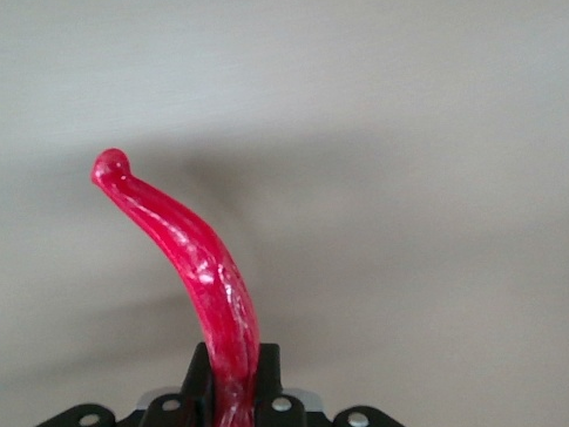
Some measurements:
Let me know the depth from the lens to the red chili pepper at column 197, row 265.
14.2 centimetres.
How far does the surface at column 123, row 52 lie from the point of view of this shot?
18.5 centimetres.
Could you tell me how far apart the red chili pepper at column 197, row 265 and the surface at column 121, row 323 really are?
8.5 centimetres.
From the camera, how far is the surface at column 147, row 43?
18.7 centimetres.
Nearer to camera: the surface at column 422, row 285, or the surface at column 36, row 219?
The surface at column 36, row 219.
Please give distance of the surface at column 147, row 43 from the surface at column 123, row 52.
1.0 centimetres.
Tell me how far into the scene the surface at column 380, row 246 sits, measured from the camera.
22.2 centimetres.
